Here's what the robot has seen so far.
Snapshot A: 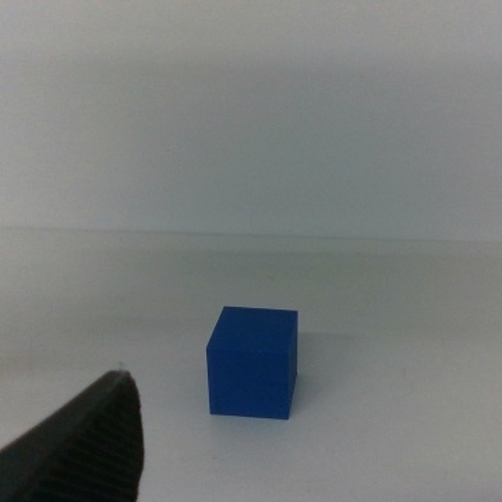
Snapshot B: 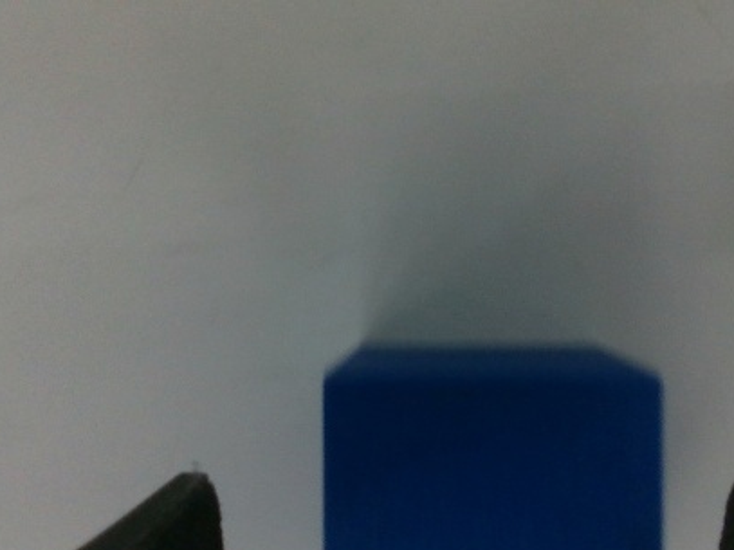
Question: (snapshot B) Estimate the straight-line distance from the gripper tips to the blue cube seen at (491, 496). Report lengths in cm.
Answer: 1.1

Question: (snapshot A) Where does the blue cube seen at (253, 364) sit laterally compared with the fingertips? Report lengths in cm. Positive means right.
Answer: -3.4

